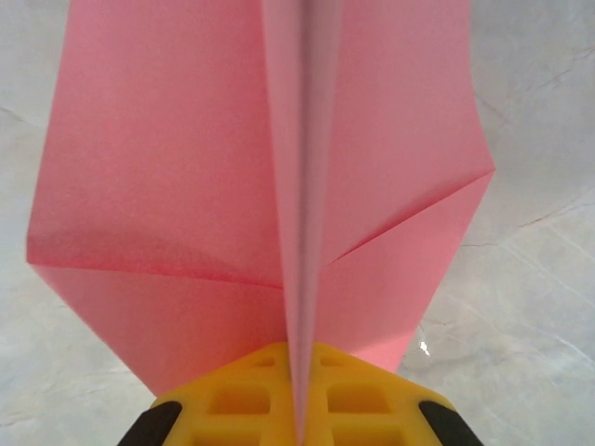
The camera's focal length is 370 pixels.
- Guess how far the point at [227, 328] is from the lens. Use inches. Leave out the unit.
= 4.1
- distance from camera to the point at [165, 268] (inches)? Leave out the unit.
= 3.9
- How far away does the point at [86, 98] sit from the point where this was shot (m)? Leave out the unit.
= 0.088
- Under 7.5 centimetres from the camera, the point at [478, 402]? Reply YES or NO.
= NO.
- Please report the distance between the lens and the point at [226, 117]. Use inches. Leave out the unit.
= 3.6
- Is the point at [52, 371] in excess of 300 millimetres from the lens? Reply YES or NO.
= NO.
